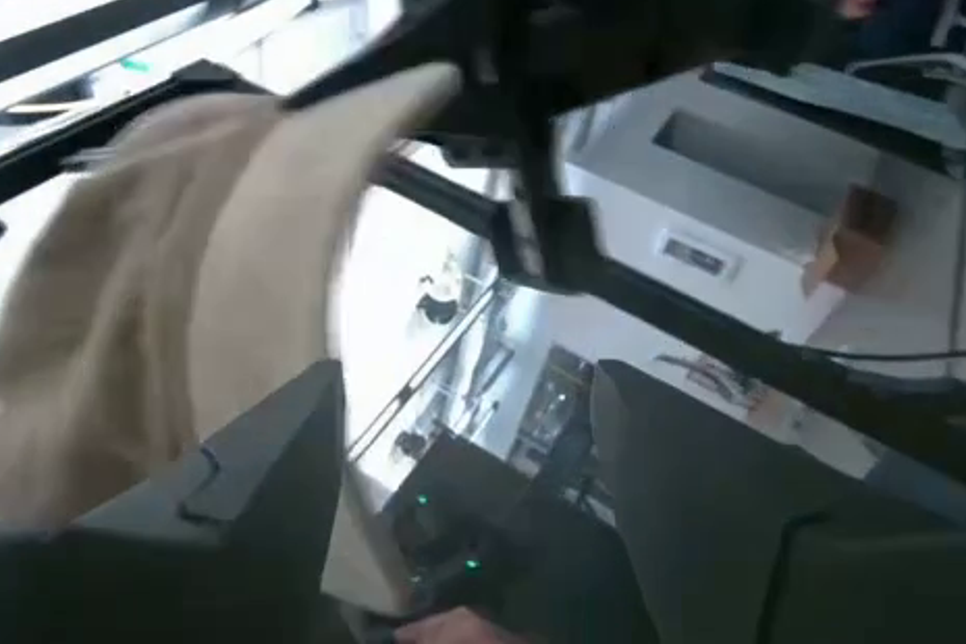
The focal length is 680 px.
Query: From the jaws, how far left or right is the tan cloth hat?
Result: Left: 7.8 centimetres.
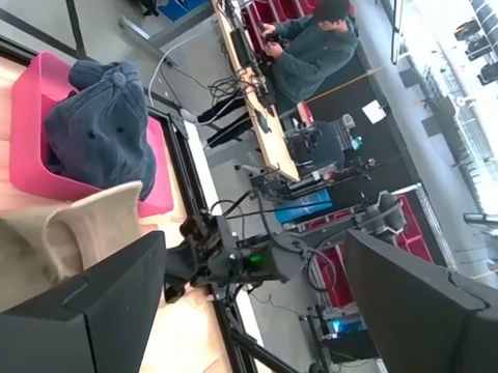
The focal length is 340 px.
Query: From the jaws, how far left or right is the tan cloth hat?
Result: Left: 21.5 centimetres.
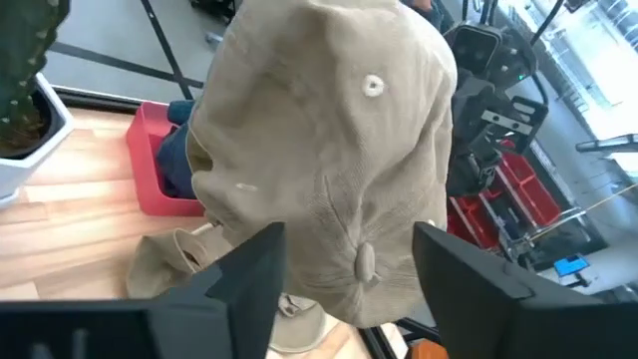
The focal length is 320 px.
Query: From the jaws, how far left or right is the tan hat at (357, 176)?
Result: Right: 0.4 centimetres.
